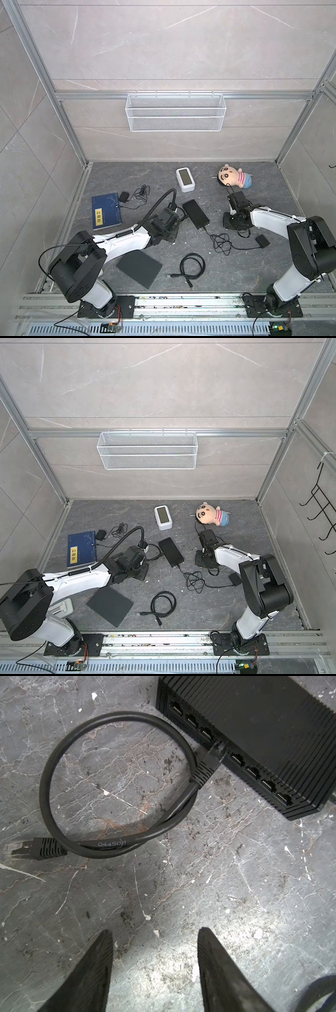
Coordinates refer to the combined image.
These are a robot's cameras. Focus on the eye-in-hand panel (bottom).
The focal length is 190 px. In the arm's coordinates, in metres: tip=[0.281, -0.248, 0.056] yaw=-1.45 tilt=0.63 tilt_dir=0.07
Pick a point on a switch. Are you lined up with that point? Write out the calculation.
Switch: pixel (279, 727)
Where the gripper would land if it went straight down: (151, 920)
Error right in the image ≈ 0.090 m
Error up in the image ≈ 0.124 m
Image right, in the arm's axes = (cos(yaw), sin(yaw)) = (cos(-1.45), sin(-1.45)) = (0.121, -0.993)
Image up, in the arm's axes = (-sin(yaw), cos(yaw)) = (0.993, 0.121)
Move = error right × image right + error up × image up = 0.090 × (0.121, -0.993) + 0.124 × (0.993, 0.121) = (0.134, -0.074) m
New position = tip + move = (0.281, -0.248) + (0.134, -0.074) = (0.415, -0.322) m
Length of the move = √(0.134² + (-0.074)²) = 0.153 m
Lined up (within 0.02 m)? 0.153 ≥ 0.02, so no
